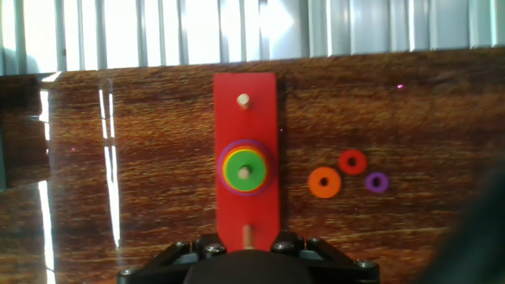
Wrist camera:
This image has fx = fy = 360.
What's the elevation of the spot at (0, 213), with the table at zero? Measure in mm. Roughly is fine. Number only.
0

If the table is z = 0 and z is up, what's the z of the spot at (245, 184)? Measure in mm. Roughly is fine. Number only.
46

